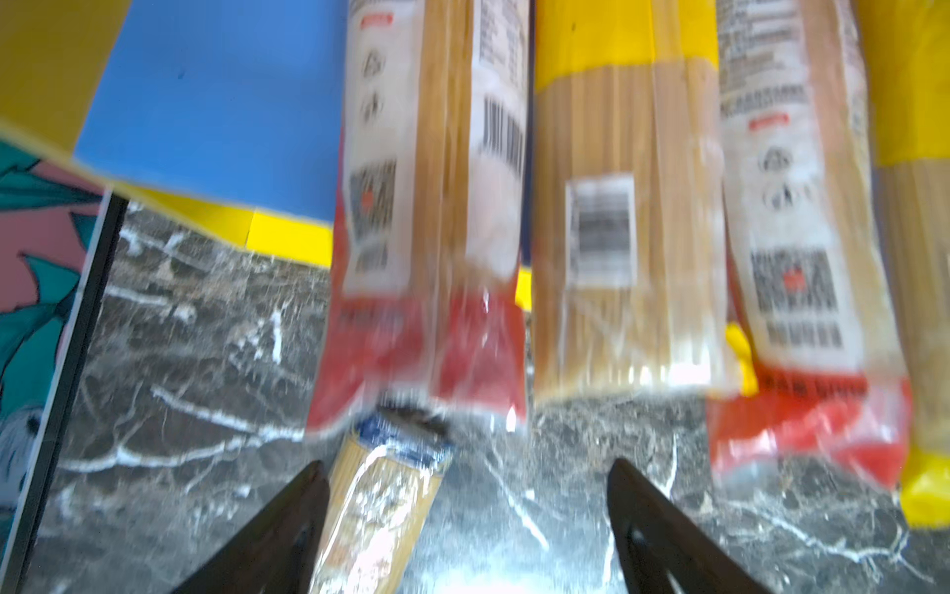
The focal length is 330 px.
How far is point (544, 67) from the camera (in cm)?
14.4
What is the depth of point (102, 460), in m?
0.240
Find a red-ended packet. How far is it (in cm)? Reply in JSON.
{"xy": [423, 316], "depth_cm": 10.5}
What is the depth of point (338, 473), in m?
0.239
